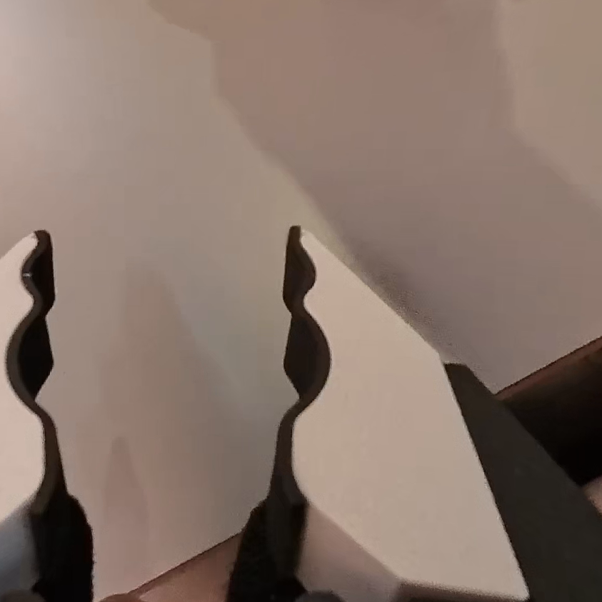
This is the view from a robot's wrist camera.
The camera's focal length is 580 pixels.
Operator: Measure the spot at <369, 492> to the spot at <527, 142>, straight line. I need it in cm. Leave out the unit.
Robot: 18.7
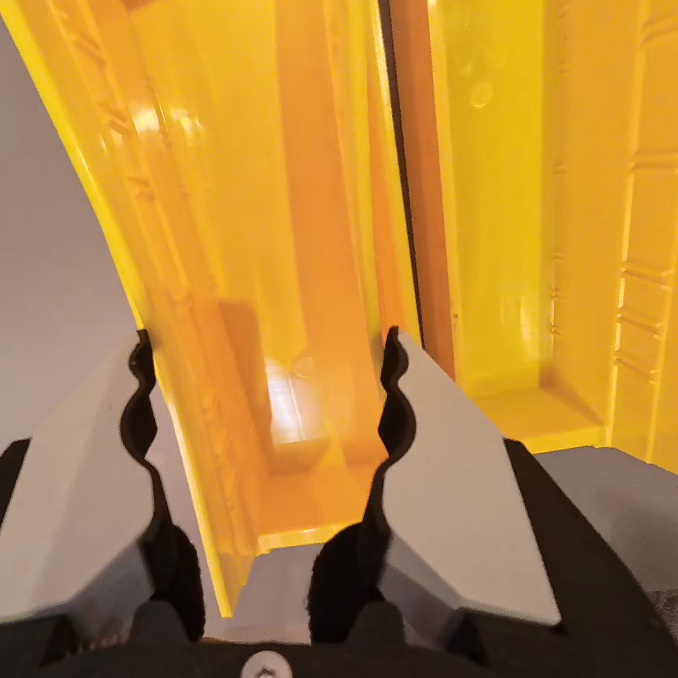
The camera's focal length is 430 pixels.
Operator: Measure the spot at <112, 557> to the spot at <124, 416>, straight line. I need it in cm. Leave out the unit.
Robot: 3.6
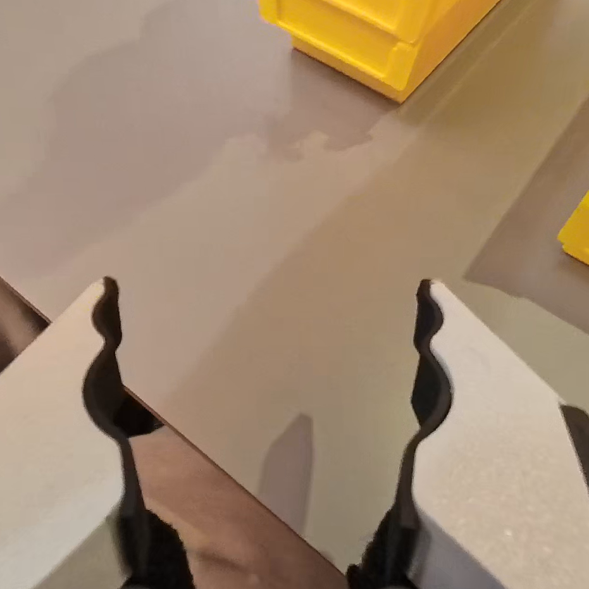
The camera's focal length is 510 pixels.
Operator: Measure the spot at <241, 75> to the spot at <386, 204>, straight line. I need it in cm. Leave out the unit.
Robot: 12.1
